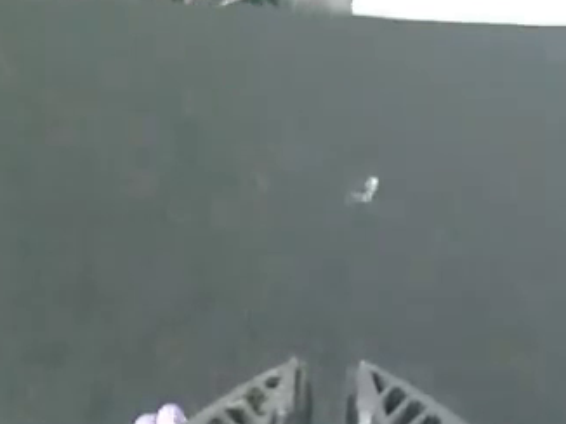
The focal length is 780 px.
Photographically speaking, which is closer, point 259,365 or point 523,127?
point 259,365

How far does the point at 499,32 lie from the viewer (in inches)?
22.37

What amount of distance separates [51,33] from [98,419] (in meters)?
0.253

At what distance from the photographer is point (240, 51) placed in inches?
19.68

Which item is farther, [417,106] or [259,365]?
[417,106]

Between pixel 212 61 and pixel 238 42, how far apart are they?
28 mm

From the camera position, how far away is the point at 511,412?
1.133ft

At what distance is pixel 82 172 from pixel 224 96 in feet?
0.326

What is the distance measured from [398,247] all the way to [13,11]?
10.47 inches

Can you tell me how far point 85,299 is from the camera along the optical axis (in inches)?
14.08

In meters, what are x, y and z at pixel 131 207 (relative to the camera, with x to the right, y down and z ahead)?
(-0.073, -0.002, 0.399)

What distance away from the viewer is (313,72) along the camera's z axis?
498 millimetres

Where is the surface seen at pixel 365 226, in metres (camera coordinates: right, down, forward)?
(0.043, 0.008, 0.413)

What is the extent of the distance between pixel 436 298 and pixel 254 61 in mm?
197

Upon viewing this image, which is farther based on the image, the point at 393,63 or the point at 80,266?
the point at 393,63

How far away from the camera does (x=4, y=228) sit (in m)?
0.380

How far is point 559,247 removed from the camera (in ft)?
1.392

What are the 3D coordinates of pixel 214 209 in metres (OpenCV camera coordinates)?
(-0.034, -0.001, 0.406)

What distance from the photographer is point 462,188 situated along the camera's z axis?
1.463ft

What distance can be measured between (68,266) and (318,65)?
0.705ft

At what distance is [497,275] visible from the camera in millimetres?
403
